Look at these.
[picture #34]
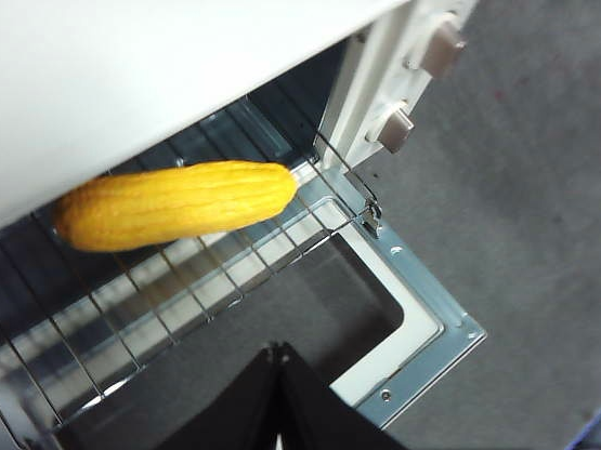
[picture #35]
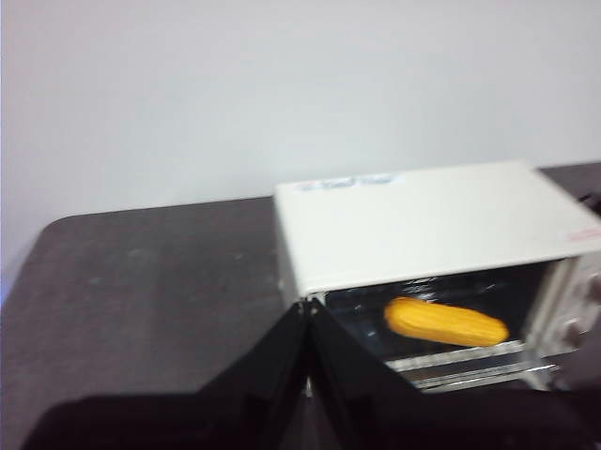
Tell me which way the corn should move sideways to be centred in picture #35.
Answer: Left.
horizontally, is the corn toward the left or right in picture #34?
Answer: Left.
